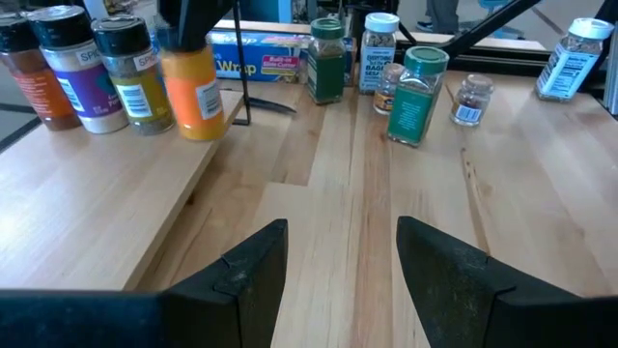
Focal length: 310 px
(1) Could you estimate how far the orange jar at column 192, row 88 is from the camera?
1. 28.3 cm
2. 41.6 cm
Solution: 1.
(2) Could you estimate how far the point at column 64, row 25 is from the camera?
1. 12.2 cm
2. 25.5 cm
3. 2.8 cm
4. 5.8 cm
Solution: 2.
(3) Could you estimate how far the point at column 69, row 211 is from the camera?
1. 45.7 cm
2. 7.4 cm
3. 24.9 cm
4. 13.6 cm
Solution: 3.
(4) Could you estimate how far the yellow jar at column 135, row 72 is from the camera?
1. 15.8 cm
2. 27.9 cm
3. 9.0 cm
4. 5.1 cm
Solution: 2.
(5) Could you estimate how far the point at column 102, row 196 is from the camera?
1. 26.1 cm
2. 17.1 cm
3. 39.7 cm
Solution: 1.
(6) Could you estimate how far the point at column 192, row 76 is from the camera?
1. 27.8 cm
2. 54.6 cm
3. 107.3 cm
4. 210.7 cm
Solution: 1.
